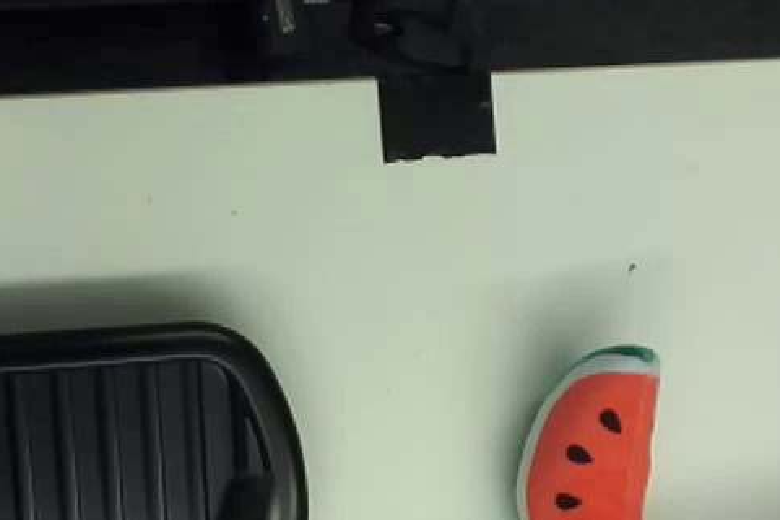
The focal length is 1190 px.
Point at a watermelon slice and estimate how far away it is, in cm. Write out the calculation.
Pixel: (593, 511)
Edge pixels: (517, 500), (644, 507)
Span in the image = √((644 - 517)² + (507 - 500)²) = 127 px
Actual span ≈ 5.3 cm
Distance from the camera = focal length · actual span / span in the image = 1190 · 5.3 / 127 = 49.7 cm
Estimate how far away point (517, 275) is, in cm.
52.2
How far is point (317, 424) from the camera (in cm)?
51.2
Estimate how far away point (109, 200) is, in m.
0.476
